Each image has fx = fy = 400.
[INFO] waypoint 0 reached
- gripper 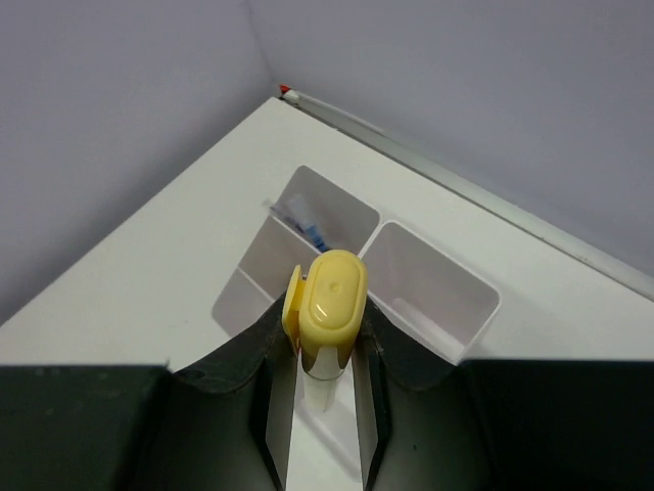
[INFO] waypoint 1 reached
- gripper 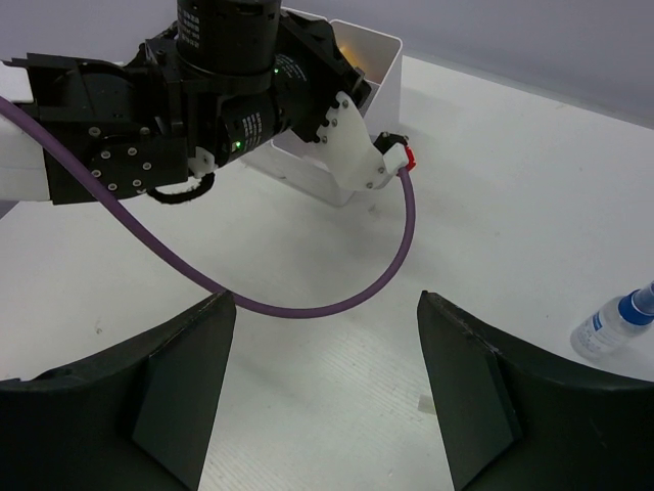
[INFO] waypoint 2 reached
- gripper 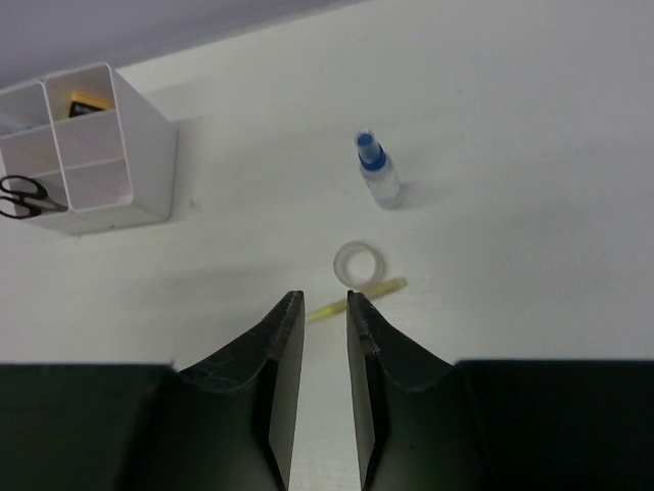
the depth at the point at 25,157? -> about 53.6 cm
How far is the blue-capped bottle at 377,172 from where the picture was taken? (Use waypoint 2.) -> about 36.0 cm
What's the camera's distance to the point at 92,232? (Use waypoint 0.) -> about 55.6 cm
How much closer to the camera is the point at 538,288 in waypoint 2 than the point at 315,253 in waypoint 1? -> 9.5 cm
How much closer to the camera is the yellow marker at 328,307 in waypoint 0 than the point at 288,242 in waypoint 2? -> 37.0 cm
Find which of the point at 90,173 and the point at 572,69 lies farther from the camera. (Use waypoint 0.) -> the point at 90,173
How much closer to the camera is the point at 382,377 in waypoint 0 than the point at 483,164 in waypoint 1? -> 41.6 cm
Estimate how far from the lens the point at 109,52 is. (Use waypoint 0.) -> about 45.7 cm
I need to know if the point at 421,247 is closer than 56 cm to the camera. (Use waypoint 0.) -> yes
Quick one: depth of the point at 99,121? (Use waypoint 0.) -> about 48.8 cm
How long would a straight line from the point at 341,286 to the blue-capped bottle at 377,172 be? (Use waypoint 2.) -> about 13.7 cm
